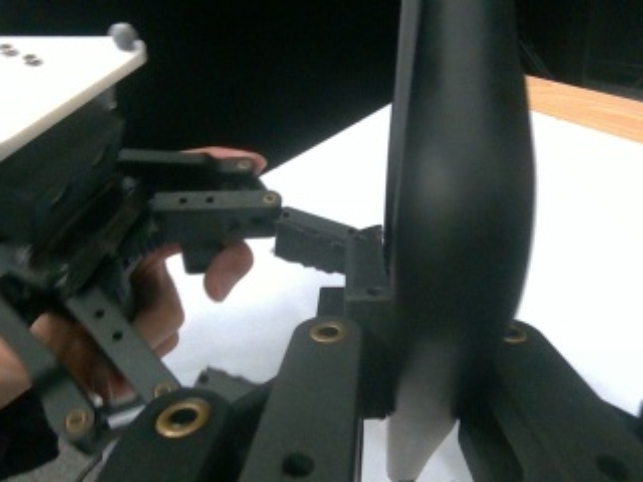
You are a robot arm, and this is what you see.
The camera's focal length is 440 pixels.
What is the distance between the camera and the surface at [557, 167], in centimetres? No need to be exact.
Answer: The camera is 38 centimetres from the surface at [557, 167].
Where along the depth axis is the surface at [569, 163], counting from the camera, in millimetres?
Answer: Approximately 381 millimetres.
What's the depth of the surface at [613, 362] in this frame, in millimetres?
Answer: About 245 millimetres.
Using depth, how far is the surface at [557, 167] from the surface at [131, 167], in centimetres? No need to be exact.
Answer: It's about 36 centimetres.
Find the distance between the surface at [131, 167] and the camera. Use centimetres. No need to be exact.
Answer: Depth: 17 centimetres.
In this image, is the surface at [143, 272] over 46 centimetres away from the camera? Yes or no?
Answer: no
